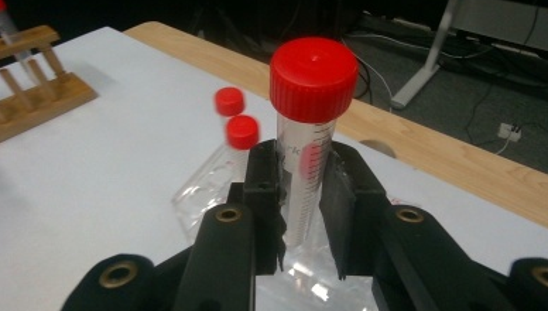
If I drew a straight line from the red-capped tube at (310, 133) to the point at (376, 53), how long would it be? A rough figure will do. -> 1848 mm
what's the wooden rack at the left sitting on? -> the white tabletop
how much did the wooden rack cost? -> i can't tell the rack's price from a photo.
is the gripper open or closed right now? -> it's closed around a clear tube with a red cap.
